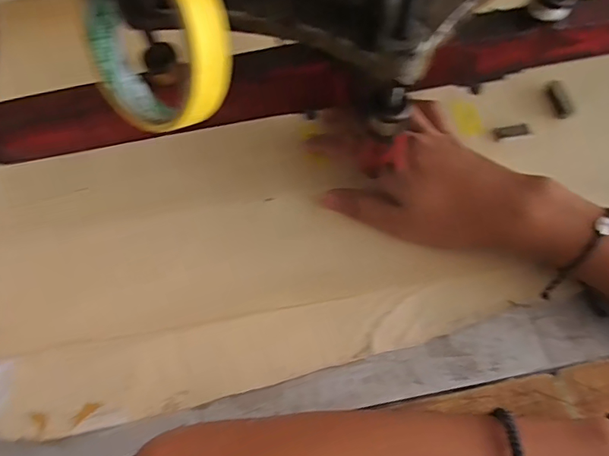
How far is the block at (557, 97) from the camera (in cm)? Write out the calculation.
Endpoints: (550, 81), (567, 118)
Real span ~ 3.3 cm
Span in pixels = sqrt((567 - 550)**2 + (118 - 81)**2) = 41 px
Focal length ~ 460 px
Depth = focal length * real span / span in pixels = 460 * 3.3 / 41 = 37.0 cm
